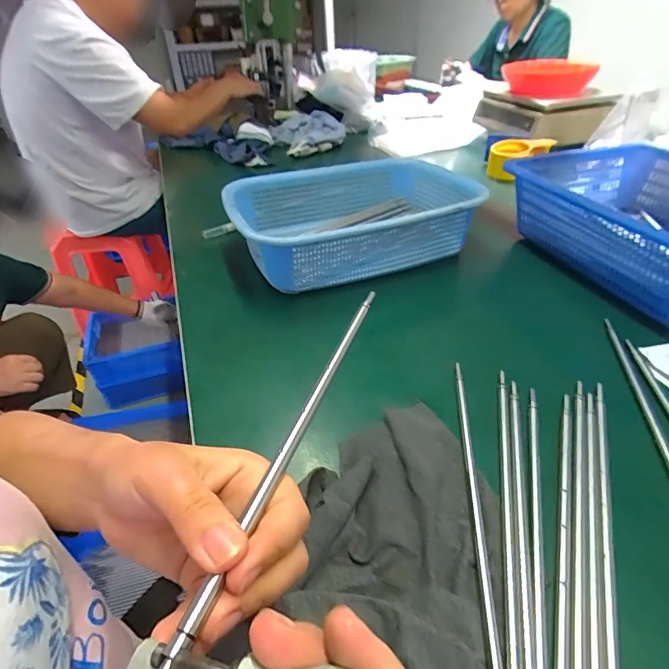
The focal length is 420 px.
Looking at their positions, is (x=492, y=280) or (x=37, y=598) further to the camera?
(x=492, y=280)

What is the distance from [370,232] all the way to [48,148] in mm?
949

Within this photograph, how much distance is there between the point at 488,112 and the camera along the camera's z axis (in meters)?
0.940

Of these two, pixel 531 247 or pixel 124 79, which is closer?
pixel 531 247

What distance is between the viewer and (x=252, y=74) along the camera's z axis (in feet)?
3.660

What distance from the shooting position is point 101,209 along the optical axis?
3.742 ft

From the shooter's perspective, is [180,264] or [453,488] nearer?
[453,488]

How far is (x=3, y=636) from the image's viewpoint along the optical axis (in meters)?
0.173

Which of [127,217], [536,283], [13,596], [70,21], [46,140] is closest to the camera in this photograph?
[13,596]

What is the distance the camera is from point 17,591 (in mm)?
185

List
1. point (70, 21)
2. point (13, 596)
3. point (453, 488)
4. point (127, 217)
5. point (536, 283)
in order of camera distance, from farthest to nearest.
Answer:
1. point (127, 217)
2. point (70, 21)
3. point (536, 283)
4. point (453, 488)
5. point (13, 596)

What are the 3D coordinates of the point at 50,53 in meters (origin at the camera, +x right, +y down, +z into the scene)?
(-0.593, -0.587, 0.883)

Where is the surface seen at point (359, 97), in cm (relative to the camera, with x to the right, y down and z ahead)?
(6.0, -57.1, 101.8)

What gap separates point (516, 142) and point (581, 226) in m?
0.407

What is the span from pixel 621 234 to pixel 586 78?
2.195 ft

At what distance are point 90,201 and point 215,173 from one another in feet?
1.356

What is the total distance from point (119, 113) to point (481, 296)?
2.989 ft

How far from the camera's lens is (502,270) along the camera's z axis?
0.627m

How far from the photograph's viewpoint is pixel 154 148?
119.2 centimetres

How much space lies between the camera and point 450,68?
1240 millimetres

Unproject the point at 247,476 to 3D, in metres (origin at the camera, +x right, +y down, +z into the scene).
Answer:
(-0.041, 0.068, 0.201)

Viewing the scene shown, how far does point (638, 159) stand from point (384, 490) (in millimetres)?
649

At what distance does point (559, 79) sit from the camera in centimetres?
86.1
